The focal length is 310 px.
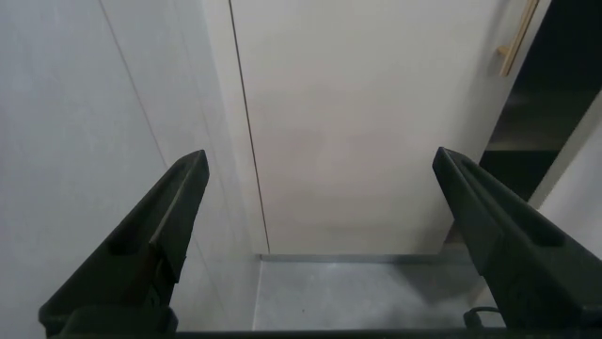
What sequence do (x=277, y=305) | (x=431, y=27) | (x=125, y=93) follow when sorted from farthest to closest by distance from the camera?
(x=277, y=305) > (x=431, y=27) > (x=125, y=93)

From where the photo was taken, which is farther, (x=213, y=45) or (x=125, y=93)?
(x=213, y=45)

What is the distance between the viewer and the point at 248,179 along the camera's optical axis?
578 mm

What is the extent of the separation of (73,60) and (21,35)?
29 mm

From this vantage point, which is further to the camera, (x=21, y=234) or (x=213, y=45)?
(x=213, y=45)

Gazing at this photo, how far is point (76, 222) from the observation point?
161 millimetres

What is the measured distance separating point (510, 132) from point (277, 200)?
42.8cm

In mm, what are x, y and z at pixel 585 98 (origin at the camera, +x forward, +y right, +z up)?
(450, 429, 112)

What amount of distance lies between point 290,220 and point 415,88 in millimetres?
368

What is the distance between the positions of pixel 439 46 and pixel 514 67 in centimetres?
11.7

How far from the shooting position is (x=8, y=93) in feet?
0.409

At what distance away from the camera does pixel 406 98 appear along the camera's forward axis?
0.458m

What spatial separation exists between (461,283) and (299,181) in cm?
51.6

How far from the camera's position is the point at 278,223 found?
671 millimetres

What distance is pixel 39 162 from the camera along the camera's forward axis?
0.138 m

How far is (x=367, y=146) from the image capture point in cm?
52.1

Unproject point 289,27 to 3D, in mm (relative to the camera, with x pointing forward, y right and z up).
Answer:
(392, -13, 187)

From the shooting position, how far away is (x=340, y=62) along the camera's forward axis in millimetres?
423

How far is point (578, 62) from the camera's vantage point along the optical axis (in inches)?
16.36

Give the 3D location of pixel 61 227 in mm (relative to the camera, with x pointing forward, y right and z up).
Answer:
(151, -119, -27)

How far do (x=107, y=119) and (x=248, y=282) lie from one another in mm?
521

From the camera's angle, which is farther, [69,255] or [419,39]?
[419,39]

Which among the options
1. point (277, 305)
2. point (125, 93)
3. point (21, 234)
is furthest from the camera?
point (277, 305)
